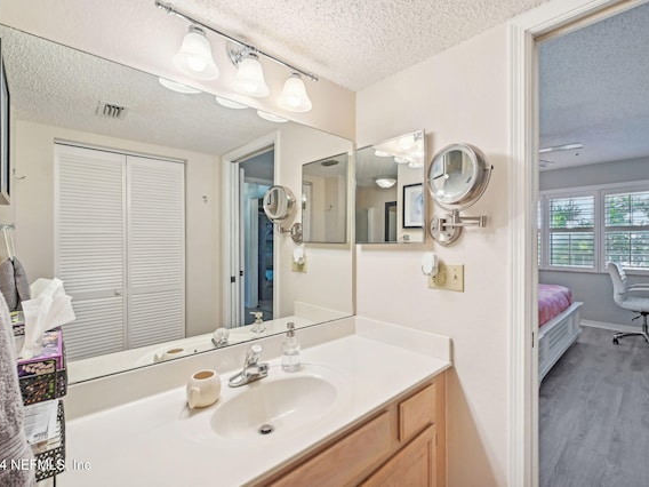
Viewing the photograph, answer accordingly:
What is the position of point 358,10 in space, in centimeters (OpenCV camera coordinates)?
(13, -86, 119)

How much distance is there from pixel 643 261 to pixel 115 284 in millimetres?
5858

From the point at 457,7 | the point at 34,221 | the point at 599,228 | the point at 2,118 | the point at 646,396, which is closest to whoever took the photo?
the point at 2,118

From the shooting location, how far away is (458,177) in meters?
1.31

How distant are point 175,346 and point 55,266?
0.47m

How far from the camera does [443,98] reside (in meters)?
1.44

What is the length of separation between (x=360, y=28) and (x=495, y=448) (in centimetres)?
176

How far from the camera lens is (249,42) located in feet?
4.46

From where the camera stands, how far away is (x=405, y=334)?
1.56 metres

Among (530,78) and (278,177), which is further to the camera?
(278,177)

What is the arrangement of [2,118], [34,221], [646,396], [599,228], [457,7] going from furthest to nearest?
[599,228] → [646,396] → [457,7] → [34,221] → [2,118]

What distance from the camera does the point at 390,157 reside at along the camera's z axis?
1.63 meters

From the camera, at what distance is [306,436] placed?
87 cm

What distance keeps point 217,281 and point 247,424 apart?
55 centimetres

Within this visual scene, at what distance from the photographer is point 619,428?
213cm

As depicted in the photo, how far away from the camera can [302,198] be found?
5.50ft

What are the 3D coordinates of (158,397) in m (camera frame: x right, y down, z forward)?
(-0.57, 0.52, 1.11)

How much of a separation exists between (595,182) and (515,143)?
183 inches

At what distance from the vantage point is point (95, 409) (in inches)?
40.0

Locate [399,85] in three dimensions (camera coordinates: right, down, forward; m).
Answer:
(0.38, -0.79, 1.61)

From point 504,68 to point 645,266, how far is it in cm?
473

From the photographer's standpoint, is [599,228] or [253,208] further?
[599,228]

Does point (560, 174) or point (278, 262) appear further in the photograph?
point (560, 174)
